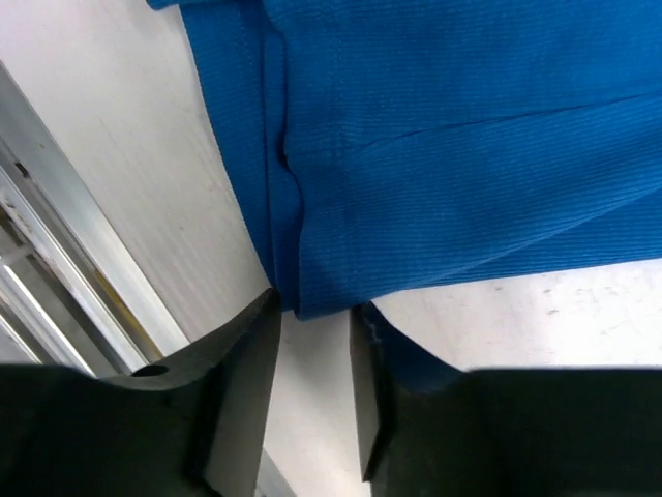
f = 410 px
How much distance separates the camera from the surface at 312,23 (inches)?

roughly 4.3 inches

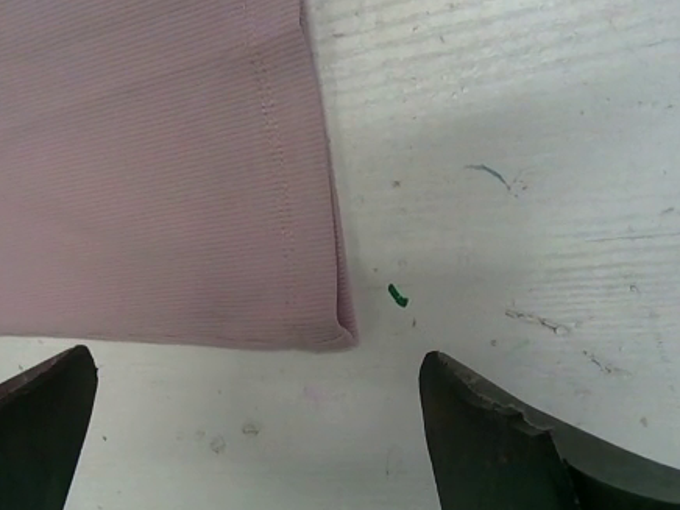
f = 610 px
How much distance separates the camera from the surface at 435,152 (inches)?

roughly 7.1 inches

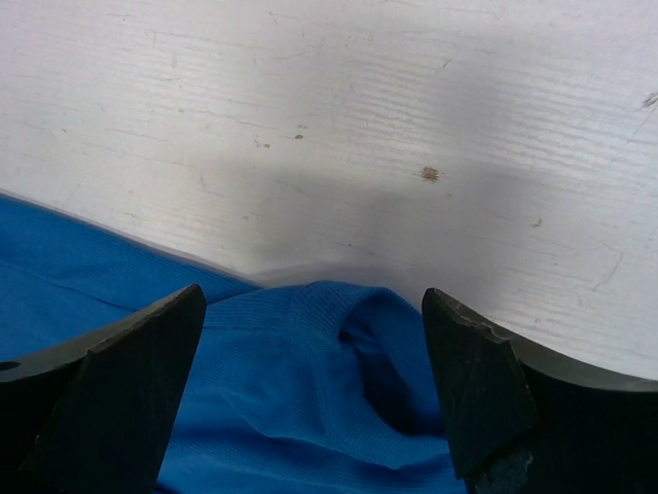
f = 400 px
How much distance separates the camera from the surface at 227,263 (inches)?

roughly 7.7 inches

